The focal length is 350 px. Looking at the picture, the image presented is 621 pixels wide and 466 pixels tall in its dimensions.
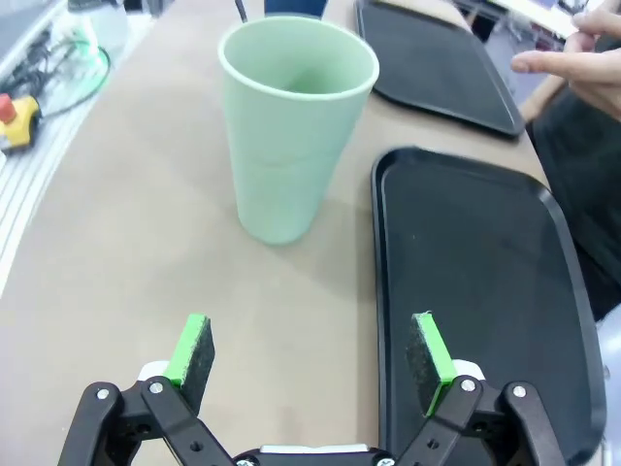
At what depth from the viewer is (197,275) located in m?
0.27

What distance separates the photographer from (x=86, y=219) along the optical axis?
273 millimetres

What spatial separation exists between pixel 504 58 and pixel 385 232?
312.5cm

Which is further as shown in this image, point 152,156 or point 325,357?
point 152,156

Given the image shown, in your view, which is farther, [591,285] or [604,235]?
[591,285]

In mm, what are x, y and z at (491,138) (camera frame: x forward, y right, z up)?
(425, 247, 141)

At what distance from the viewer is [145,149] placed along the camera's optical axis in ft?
1.05

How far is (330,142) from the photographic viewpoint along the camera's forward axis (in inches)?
7.36

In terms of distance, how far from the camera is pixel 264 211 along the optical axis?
0.811 ft

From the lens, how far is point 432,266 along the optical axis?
11.98 inches

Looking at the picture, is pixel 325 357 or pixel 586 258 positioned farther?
pixel 586 258

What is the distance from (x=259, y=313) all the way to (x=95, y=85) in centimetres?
59.2

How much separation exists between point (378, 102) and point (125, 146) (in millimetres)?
302

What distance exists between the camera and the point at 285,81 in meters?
0.23

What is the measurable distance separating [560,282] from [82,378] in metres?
0.47

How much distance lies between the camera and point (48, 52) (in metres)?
0.50

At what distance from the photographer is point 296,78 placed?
226 mm

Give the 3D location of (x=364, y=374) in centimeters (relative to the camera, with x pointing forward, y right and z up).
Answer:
(25.1, 4.0, -10.1)

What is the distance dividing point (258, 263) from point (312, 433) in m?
0.14

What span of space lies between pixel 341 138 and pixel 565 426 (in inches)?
13.08

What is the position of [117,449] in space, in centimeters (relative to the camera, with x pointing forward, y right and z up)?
(7.6, -5.5, -5.9)

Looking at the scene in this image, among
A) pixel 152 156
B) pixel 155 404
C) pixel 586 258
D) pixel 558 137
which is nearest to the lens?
pixel 155 404

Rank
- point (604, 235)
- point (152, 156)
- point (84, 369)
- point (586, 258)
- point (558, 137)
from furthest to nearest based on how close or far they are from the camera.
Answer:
point (558, 137)
point (586, 258)
point (604, 235)
point (152, 156)
point (84, 369)
